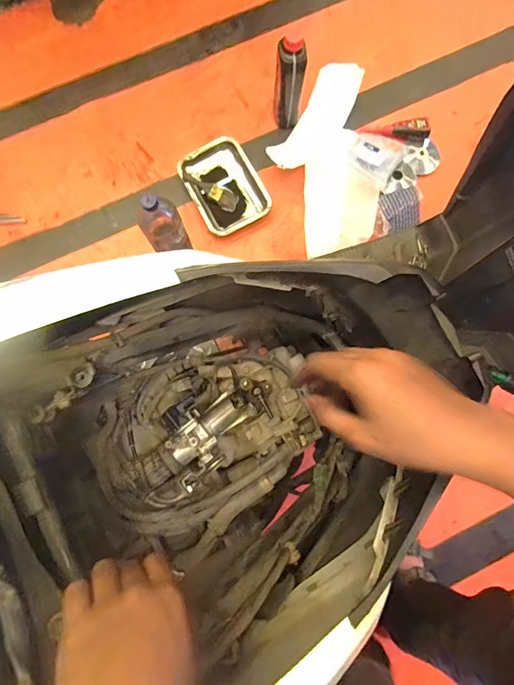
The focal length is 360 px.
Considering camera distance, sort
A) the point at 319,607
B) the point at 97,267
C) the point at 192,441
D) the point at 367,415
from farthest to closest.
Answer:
the point at 192,441 → the point at 319,607 → the point at 97,267 → the point at 367,415

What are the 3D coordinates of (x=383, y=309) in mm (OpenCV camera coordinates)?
(143, -38, 405)

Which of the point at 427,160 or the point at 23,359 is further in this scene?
the point at 427,160

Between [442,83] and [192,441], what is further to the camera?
[442,83]

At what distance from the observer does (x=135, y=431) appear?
52.2 centimetres

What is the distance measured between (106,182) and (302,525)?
104.6 centimetres

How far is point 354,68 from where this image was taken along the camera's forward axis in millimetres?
1016

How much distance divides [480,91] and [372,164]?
17.92 inches

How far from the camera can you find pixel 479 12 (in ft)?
3.97

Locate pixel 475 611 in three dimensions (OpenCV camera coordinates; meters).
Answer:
(0.313, 0.385, 0.512)

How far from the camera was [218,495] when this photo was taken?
473mm

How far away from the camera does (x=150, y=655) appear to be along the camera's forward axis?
213 mm

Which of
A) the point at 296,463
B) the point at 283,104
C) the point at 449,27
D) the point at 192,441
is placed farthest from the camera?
the point at 449,27

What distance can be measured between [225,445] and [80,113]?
108.8 centimetres

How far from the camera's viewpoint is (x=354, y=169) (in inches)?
39.58

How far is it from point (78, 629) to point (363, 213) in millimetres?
1027

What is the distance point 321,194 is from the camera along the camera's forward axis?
1.00 m

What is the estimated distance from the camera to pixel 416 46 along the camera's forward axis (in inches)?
47.87

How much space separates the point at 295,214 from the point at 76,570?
93.0cm

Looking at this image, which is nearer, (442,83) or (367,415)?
(367,415)

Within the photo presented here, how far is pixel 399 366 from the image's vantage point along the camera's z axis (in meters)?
0.26

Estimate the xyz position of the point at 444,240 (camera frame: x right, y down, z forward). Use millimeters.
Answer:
(367, -199, 701)

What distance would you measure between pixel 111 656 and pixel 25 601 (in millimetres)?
98
